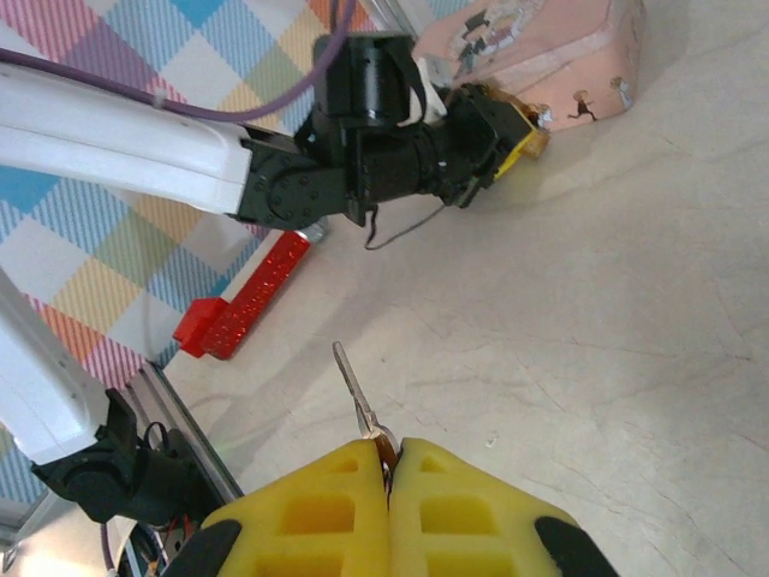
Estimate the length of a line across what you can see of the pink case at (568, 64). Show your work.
True size ≈ 17.7 cm
Opposite edges: (451, 64), (637, 64)
Size in pixels = 637 - 451 = 186 px
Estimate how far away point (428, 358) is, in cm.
40.6
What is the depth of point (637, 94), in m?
0.44
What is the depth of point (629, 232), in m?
0.36
